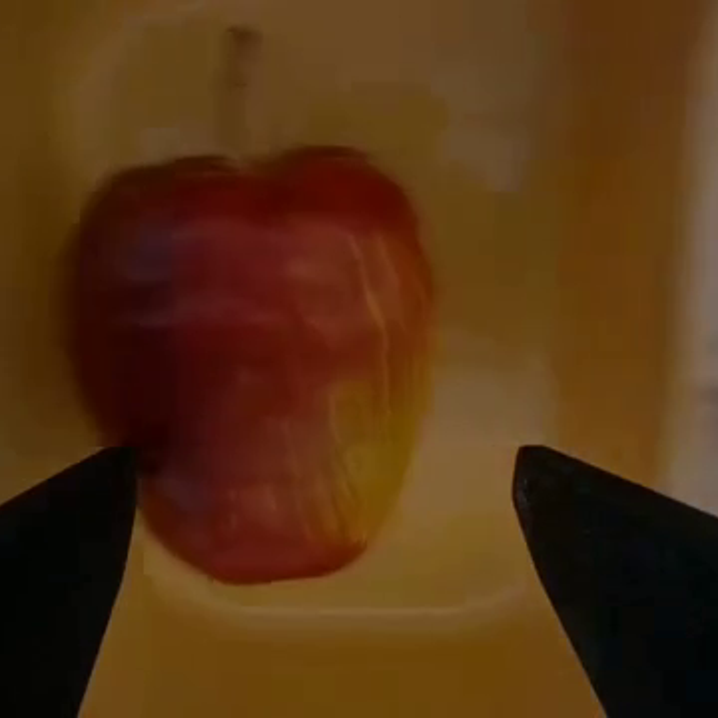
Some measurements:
Prompt: The red apple — how wide is it in reality?
Response: 6.2 cm

Prompt: From where this photo was taken, how far away is the red apple?
Response: 9.9 cm

